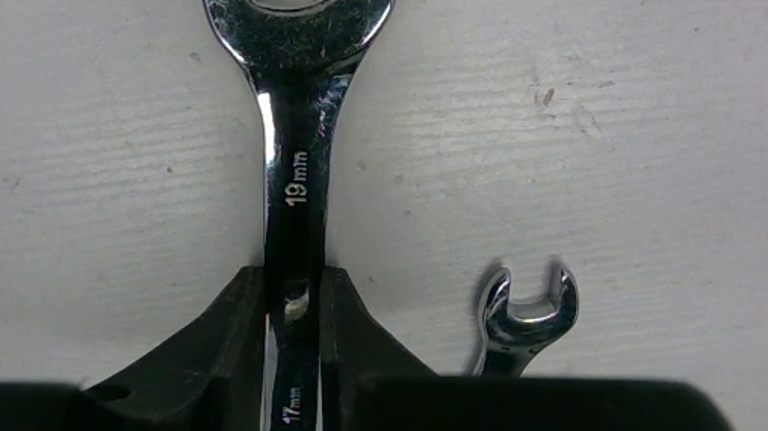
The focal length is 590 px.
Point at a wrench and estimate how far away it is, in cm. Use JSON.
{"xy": [520, 328], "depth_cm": 15.1}
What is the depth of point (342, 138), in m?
0.13
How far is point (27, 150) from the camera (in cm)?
13.4
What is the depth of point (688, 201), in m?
0.14
